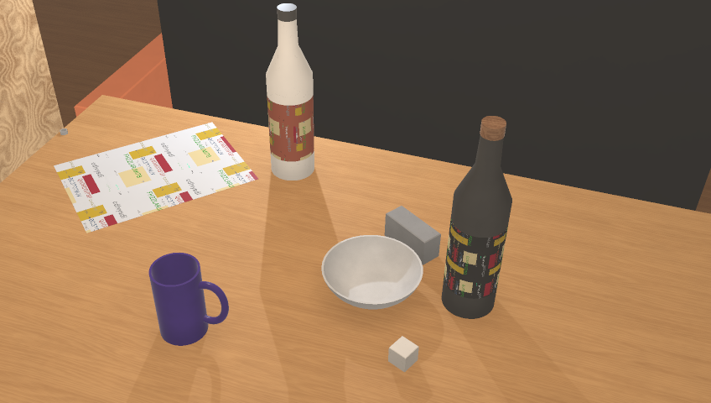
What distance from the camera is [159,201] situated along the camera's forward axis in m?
1.30

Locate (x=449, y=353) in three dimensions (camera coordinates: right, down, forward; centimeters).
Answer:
(12.7, 20.4, 105.5)

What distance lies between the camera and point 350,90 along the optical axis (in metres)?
1.70

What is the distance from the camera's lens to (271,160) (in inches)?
53.71

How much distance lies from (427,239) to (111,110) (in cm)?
72.2

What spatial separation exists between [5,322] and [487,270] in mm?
665

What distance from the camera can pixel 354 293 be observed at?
1.14 meters

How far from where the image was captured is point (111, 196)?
4.310ft

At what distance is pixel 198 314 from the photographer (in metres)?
1.04

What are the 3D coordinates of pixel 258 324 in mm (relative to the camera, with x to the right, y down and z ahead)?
(-134, 170, 1091)

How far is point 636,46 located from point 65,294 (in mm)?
1075

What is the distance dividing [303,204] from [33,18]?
67.9 cm

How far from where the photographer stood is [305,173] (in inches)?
53.47

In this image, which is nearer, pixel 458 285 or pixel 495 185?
pixel 495 185

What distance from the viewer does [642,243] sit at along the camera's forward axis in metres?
1.24

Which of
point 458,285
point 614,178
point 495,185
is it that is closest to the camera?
point 495,185

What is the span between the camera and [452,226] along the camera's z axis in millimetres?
1040

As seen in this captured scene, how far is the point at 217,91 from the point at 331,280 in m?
0.83

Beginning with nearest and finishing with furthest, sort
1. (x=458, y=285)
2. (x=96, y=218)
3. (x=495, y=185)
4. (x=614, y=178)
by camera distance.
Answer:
(x=495, y=185) < (x=458, y=285) < (x=96, y=218) < (x=614, y=178)

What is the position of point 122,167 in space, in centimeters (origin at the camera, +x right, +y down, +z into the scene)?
(-40.8, -6.0, 137.9)

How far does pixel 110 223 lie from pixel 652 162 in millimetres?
1046
